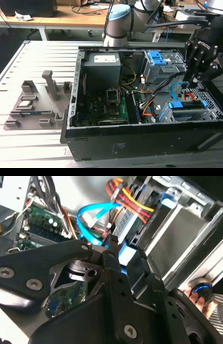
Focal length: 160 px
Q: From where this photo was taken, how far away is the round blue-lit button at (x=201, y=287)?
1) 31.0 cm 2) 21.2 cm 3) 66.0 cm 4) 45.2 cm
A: 4
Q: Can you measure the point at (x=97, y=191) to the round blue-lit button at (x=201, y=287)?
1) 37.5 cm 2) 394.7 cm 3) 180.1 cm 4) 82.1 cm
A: 1
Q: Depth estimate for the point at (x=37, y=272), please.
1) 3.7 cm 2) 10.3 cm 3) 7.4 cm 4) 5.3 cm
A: 3
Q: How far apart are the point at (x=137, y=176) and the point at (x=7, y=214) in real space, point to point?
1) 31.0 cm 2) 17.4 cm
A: 2
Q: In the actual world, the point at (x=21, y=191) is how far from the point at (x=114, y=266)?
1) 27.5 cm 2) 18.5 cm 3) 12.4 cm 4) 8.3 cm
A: 3
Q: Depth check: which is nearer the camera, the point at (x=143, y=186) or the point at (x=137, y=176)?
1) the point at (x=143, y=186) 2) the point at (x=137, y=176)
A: 2
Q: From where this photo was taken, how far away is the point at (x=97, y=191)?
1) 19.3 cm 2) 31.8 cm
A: 2
